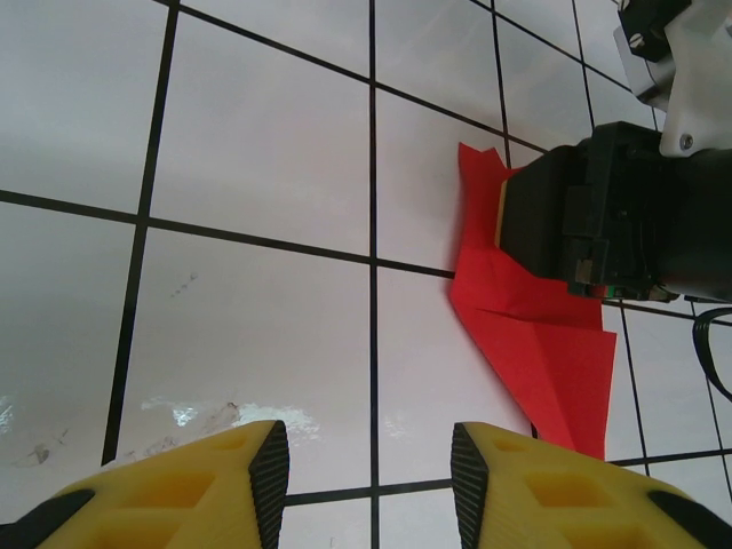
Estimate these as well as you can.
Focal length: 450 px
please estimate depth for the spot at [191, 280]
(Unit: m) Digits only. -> 0.170
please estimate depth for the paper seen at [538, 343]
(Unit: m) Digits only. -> 0.251
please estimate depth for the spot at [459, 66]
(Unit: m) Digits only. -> 0.281
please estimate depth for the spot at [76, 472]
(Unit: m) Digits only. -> 0.139
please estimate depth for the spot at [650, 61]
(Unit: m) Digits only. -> 0.184
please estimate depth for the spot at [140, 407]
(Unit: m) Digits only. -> 0.152
